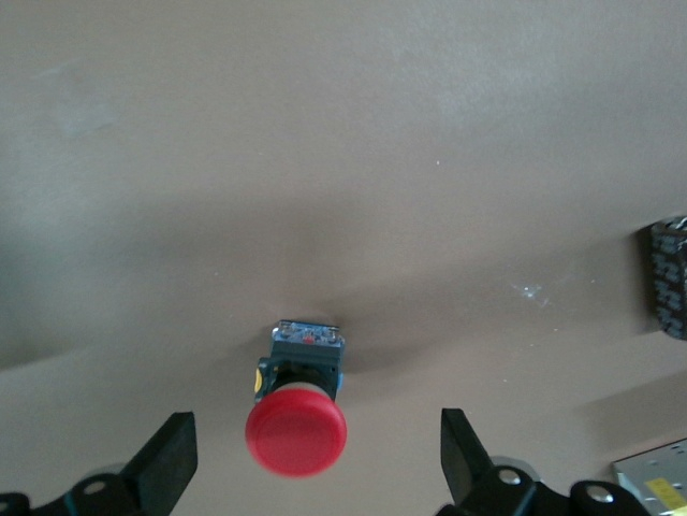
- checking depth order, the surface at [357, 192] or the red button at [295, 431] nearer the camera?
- the red button at [295, 431]
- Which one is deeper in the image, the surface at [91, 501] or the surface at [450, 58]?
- the surface at [450, 58]
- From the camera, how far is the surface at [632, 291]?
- 23.0 cm
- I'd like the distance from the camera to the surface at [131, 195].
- 20.0 cm
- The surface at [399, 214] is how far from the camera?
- 21.1 cm
